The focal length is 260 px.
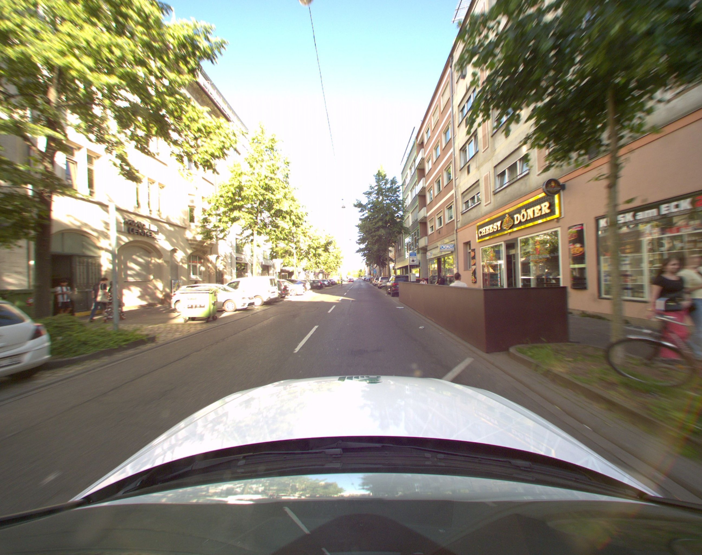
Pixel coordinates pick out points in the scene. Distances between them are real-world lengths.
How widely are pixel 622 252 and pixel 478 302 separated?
15.5 feet

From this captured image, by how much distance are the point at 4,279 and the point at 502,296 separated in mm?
15723

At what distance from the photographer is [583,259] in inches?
310

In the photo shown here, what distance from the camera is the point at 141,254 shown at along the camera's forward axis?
611 inches

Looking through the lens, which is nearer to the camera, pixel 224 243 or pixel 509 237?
pixel 509 237

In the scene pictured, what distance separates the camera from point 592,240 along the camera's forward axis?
762cm

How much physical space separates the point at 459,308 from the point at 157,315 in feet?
44.7

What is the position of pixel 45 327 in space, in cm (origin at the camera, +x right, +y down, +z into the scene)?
(-545, 89, 461)

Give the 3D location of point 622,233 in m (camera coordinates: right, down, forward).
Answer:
(6.89, -1.08, 6.79)

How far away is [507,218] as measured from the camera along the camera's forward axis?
11.6 meters

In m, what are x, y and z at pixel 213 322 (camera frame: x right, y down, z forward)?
(-5.58, 1.79, 10.29)

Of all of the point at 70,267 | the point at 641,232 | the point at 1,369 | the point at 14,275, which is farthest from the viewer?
the point at 70,267

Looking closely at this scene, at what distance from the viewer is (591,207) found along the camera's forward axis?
24.9 ft

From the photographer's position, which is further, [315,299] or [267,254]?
[267,254]

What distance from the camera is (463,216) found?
1690 cm

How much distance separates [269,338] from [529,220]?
10300 mm

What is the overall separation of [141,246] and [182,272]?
3541 mm

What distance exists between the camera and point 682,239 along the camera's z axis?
5.56m

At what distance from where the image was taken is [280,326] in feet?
27.5

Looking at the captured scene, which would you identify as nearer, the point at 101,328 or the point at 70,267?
the point at 101,328

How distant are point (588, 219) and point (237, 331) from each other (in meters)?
11.1

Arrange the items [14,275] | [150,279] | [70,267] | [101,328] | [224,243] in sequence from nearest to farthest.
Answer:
[101,328] → [14,275] → [70,267] → [150,279] → [224,243]

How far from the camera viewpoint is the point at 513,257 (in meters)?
12.7
